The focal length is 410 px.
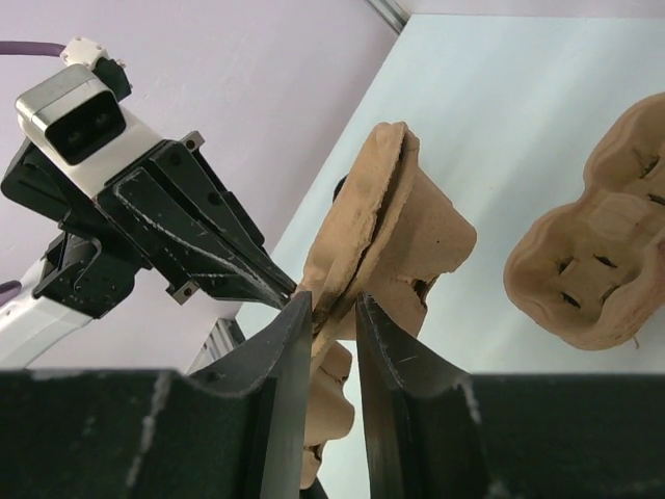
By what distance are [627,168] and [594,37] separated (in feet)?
0.78

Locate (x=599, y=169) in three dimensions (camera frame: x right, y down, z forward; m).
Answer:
(0.222, -0.070, 0.340)

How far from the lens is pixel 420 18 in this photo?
738mm

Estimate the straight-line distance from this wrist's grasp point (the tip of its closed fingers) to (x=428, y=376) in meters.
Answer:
0.08

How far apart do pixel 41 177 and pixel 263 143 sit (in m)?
0.53

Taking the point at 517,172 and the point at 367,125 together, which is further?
the point at 367,125

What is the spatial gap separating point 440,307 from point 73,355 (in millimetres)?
725

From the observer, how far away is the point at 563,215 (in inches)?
13.85

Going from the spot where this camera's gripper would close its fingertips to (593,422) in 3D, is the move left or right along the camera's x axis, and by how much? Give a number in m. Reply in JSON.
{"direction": "right", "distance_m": 0.021}

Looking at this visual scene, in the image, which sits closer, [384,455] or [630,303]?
[384,455]

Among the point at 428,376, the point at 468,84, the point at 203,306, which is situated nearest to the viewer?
the point at 428,376

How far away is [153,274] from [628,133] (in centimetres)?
78.5

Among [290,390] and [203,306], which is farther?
[203,306]

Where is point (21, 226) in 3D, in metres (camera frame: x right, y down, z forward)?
(-0.509, -0.042, 0.646)

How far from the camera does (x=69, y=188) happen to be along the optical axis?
0.29 meters

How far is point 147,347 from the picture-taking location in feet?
2.85

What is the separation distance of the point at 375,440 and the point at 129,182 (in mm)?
214

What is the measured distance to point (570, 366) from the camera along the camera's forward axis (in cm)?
38.8

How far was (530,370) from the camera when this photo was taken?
1.359ft

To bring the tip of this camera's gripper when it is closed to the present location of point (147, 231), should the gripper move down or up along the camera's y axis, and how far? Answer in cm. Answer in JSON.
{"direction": "up", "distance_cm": 3.0}

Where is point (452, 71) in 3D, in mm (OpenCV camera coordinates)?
(181, -284, 634)

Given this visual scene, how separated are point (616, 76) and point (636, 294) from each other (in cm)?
28.7

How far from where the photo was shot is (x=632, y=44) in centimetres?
44.3

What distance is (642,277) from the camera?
0.29m

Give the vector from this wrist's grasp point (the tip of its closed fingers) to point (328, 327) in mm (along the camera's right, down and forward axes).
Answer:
(-2, 14, 17)

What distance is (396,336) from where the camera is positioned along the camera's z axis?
0.10 meters

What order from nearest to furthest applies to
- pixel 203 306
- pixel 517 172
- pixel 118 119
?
1. pixel 118 119
2. pixel 517 172
3. pixel 203 306
